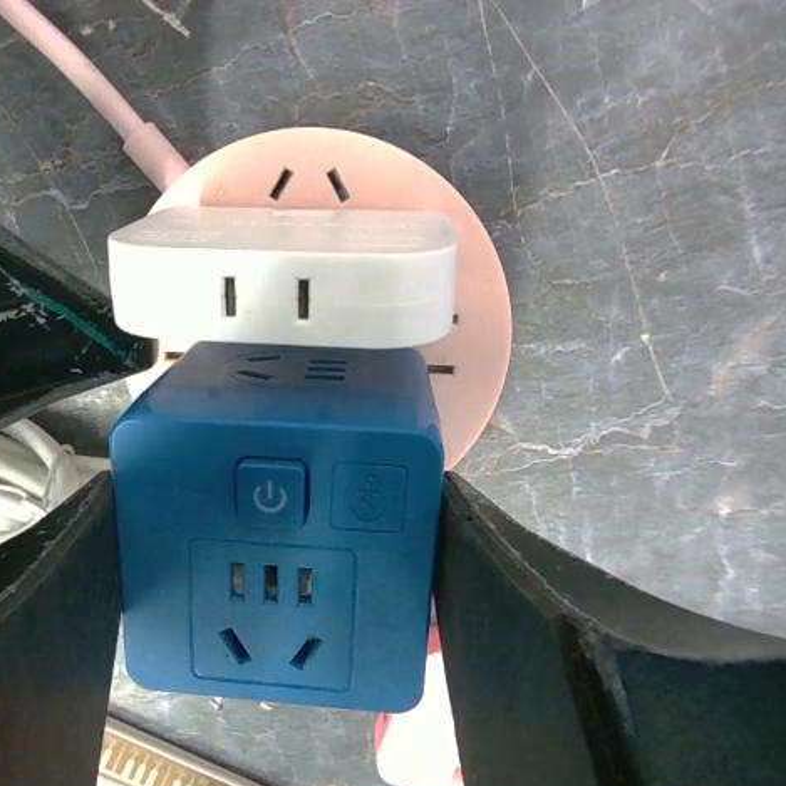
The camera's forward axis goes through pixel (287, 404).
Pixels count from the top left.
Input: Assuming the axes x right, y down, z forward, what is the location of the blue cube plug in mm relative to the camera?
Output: -2, 7, 124
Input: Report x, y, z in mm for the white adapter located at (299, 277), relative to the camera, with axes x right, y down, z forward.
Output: 2, -21, 122
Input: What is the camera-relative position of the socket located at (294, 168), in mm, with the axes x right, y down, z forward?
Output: 1, -55, 170
